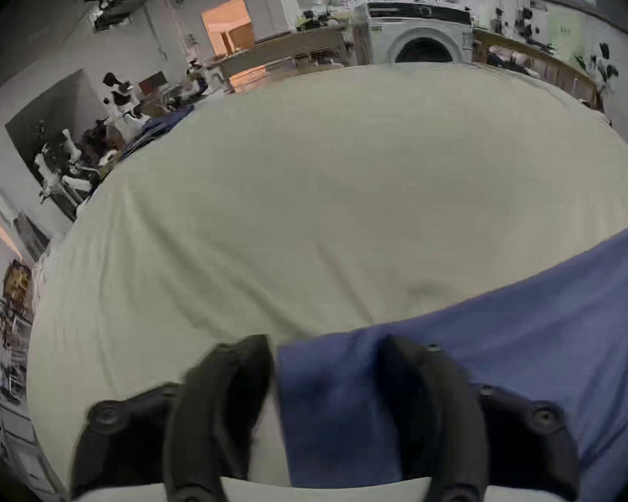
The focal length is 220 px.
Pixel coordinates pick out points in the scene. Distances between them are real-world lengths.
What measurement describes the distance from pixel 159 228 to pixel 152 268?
57 mm

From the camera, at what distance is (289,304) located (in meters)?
0.128

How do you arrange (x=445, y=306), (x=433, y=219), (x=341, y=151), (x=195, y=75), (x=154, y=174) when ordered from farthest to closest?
(x=195, y=75), (x=154, y=174), (x=341, y=151), (x=433, y=219), (x=445, y=306)

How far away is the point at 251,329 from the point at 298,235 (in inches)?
2.84

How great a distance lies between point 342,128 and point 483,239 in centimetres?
20.2

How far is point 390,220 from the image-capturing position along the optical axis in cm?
14.4

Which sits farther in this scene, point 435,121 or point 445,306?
point 435,121

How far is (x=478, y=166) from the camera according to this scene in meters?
0.155

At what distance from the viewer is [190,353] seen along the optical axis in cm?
12.1

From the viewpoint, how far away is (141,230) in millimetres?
216

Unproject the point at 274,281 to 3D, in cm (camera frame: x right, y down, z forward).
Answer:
(-2.6, 2.0, 13.8)

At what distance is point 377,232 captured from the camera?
0.141 meters

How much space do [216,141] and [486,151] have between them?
38.6cm

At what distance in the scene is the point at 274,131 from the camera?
0.894 feet

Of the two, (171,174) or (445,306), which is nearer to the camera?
(445,306)

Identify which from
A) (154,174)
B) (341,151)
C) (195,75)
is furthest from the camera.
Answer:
(195,75)

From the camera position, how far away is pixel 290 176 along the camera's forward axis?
19.7cm

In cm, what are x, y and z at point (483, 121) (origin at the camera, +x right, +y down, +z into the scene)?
(22.9, -17.3, 19.8)

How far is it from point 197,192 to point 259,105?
28.9 centimetres

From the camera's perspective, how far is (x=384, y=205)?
0.153 meters

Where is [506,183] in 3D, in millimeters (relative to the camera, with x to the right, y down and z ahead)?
(173, -59, 137)

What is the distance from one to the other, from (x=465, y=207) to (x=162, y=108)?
177.62 inches

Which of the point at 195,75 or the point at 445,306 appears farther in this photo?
the point at 195,75
